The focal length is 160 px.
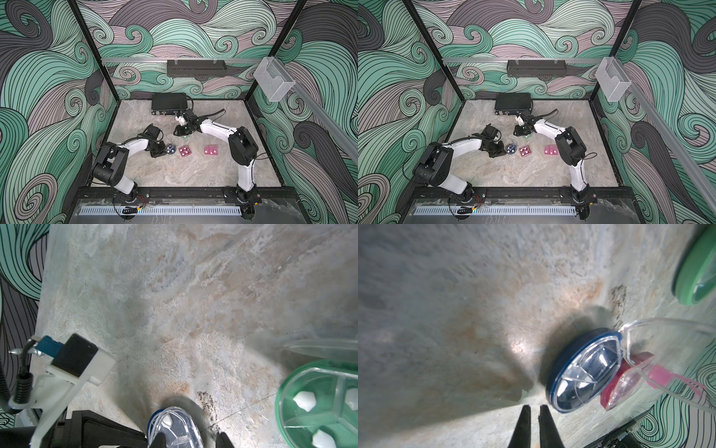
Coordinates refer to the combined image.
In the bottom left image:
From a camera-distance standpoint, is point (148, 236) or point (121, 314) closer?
point (148, 236)

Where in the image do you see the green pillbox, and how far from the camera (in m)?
(344, 420), 0.108 m

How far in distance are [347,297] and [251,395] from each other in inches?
3.89

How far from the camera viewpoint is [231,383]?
157mm

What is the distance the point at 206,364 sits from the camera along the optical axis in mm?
173

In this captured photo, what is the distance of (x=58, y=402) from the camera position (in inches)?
5.73

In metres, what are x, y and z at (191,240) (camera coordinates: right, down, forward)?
(0.014, -0.097, 0.189)

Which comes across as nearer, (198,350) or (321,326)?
(321,326)

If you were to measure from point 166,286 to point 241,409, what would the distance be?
15.3cm

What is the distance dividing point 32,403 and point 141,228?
22.1 cm

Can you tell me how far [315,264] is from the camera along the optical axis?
0.413 feet

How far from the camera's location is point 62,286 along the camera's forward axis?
1.184ft

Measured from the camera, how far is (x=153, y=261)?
220 millimetres

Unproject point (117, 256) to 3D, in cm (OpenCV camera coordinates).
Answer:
(-9.2, -11.0, 26.0)

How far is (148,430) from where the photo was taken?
0.20 metres

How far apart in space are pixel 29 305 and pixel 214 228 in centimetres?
53.0

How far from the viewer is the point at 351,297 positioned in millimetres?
114

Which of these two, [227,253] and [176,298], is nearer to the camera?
[227,253]
